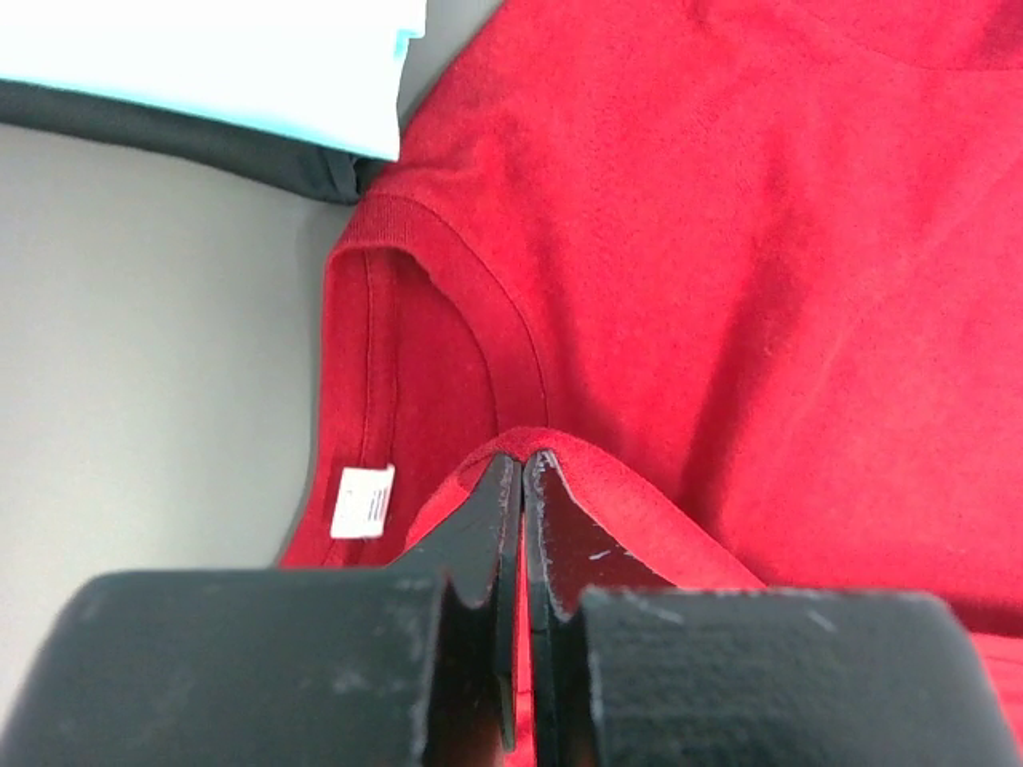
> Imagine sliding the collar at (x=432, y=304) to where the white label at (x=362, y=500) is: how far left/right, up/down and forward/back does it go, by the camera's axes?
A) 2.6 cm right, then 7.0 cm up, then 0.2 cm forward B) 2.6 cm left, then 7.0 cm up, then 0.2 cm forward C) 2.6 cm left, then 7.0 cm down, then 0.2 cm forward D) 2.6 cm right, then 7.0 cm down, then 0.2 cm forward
C
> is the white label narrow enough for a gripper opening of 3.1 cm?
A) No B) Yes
B
